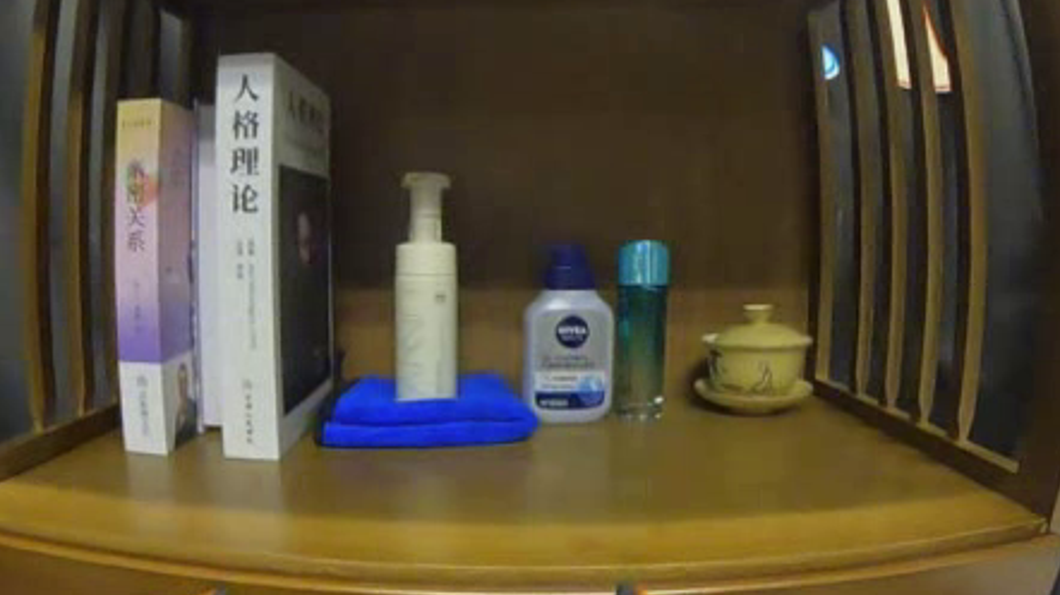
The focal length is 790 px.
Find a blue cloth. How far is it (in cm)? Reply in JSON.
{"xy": [485, 416], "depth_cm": 49.0}
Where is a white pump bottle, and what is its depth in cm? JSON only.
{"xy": [423, 255], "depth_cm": 54.2}
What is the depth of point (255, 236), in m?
0.445
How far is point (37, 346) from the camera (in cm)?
42.0
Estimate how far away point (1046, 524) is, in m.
0.273
